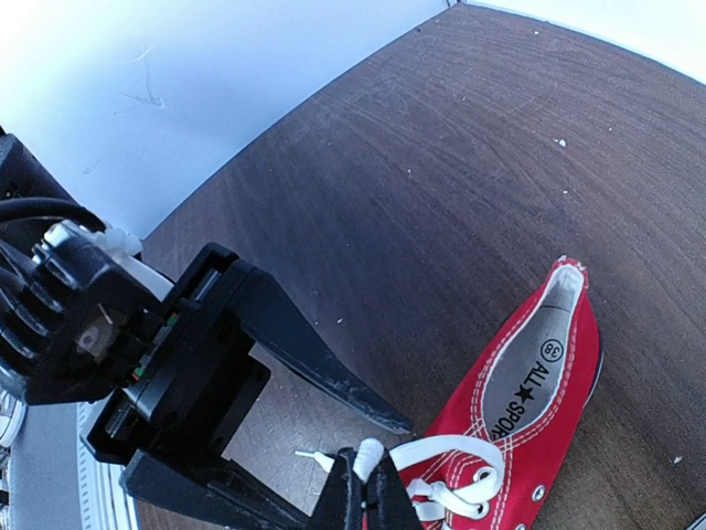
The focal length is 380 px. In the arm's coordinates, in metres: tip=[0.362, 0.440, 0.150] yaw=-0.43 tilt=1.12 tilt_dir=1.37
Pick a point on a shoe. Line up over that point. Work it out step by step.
Shoe: at (481, 472)
Where the gripper would land: (432, 477)
Offset right in the picture ≈ 0.021 m
Offset up in the picture ≈ -0.001 m
Picture right, in the arm's axes = (cos(yaw), sin(yaw)) = (cos(-0.43), sin(-0.43)) = (0.909, -0.417)
Picture up, in the arm's axes = (-sin(yaw), cos(yaw)) = (0.417, 0.909)
Move = offset right × picture right + offset up × picture up = 0.021 × (0.909, -0.417) + (-0.001) × (0.417, 0.909) = (0.019, -0.010) m
New position = tip + move = (0.362, 0.440) + (0.019, -0.010) = (0.381, 0.430) m
Distance to move = √(0.019² + (-0.010)²) = 0.021 m
Lined up to begin with (within 0.02 m)? 0.021 ≥ 0.02, so no
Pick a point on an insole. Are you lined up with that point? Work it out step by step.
Insole: at (525, 375)
Where the gripper would land: (432, 477)
Offset right in the picture ≈ 0.047 m
Offset up in the picture ≈ 0.051 m
Picture right, in the arm's axes = (cos(yaw), sin(yaw)) = (cos(-0.43), sin(-0.43)) = (0.909, -0.417)
Picture up, in the arm's axes = (-sin(yaw), cos(yaw)) = (0.417, 0.909)
Move = offset right × picture right + offset up × picture up = 0.047 × (0.909, -0.417) + 0.051 × (0.417, 0.909) = (0.064, 0.027) m
New position = tip + move = (0.362, 0.440) + (0.064, 0.027) = (0.426, 0.467) m
Distance to move = √(0.064² + 0.027²) = 0.069 m
Lined up (within 0.02 m)? 0.069 ≥ 0.02, so no
